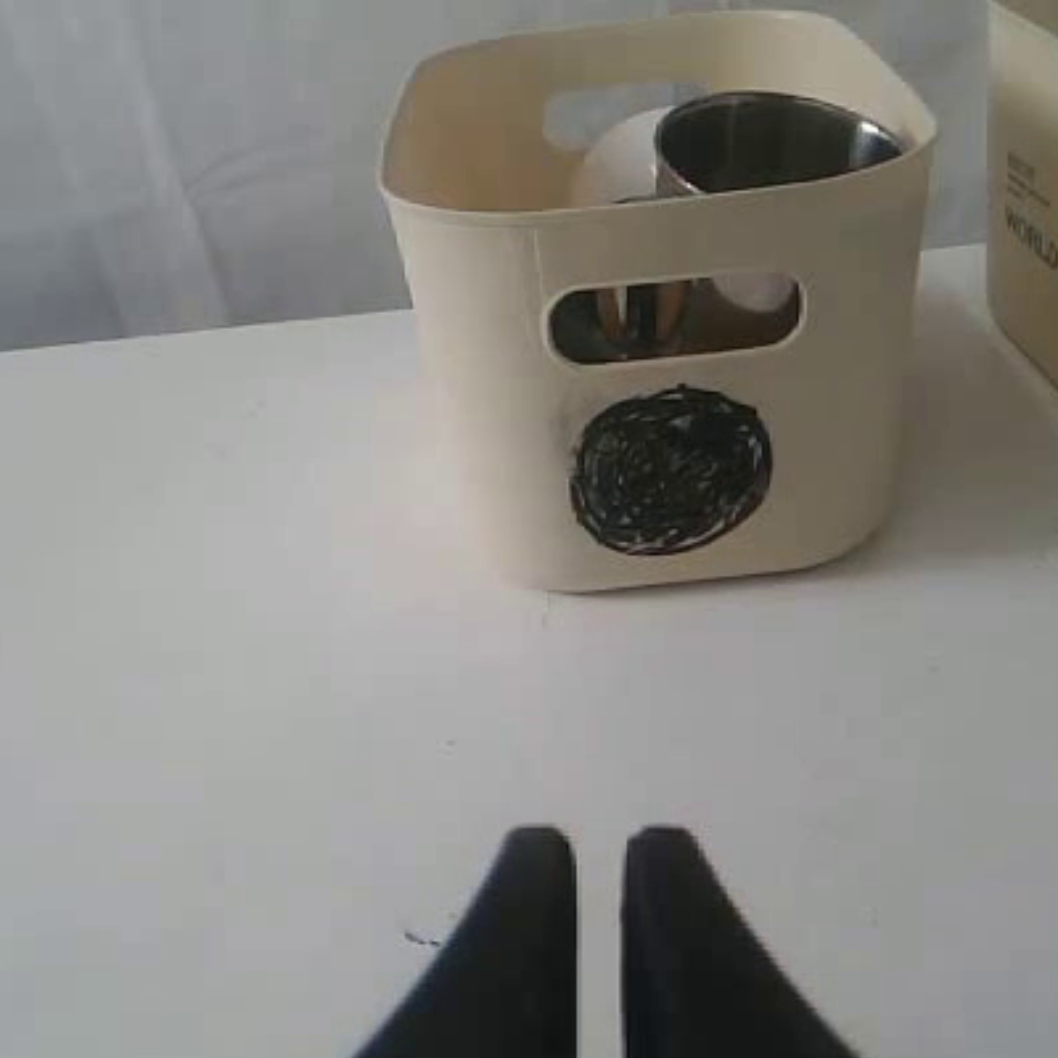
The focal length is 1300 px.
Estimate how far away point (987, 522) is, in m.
0.490
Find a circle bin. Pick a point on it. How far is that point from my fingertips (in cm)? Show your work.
Where the fingertips would meet: pixel (597, 920), depth ≈ 12.0 cm
Circle bin: pixel (506, 395), depth ≈ 40.3 cm
Forward = object depth − fingertip depth = 40.3 − 12.0 = 28.3 cm
Right of the fingertips ≈ -2.4 cm
Down from the fingertips ≈ -8.7 cm
Straight-line distance = √(forward² + right² + down²) = √(28.3² + (-2.4)² + (-8.7)²) = 29.7 cm
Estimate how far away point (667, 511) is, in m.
0.438
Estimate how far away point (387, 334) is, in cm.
69.2
